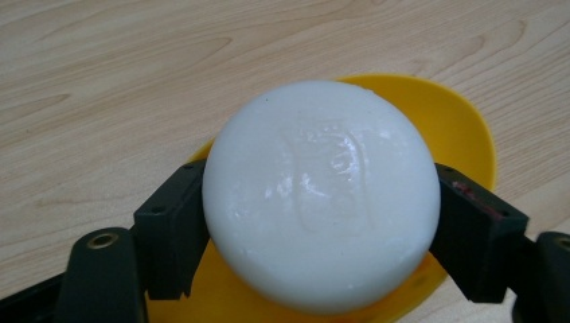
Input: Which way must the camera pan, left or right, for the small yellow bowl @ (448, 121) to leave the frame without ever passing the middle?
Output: Left
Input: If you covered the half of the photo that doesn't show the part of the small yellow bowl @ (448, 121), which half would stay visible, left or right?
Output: Right
